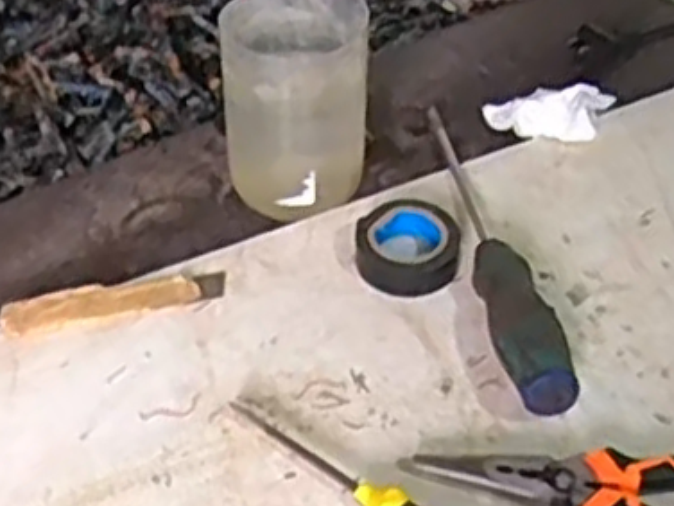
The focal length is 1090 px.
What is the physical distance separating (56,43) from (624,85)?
2.917 feet

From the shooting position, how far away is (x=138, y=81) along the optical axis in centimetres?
128.4

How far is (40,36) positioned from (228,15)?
0.924 metres

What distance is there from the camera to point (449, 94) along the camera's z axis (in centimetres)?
66.9

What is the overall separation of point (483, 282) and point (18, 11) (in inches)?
42.57

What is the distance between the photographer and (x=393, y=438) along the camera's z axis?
472 millimetres

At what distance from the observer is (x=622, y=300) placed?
532 millimetres

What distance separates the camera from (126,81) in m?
1.289

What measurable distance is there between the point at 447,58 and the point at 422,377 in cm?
26.6

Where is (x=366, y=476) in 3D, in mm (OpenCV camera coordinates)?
(12, 94, 457)

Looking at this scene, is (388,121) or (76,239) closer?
(76,239)

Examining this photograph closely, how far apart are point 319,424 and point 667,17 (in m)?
0.398

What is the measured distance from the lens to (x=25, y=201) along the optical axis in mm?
596

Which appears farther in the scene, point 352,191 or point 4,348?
point 352,191

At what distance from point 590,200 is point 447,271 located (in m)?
0.099

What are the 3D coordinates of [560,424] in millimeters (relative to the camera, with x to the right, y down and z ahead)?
(97, 74, 475)

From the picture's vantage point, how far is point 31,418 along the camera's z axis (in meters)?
0.471

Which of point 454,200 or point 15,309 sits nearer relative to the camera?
point 15,309

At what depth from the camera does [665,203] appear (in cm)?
58.4

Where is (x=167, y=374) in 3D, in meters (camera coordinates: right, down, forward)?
(-0.077, 0.055, 0.493)

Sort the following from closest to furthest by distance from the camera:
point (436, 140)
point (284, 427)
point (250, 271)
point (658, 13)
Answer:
point (284, 427), point (250, 271), point (436, 140), point (658, 13)

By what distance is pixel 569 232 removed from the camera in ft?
1.859

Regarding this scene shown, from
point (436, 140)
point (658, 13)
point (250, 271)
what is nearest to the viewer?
point (250, 271)
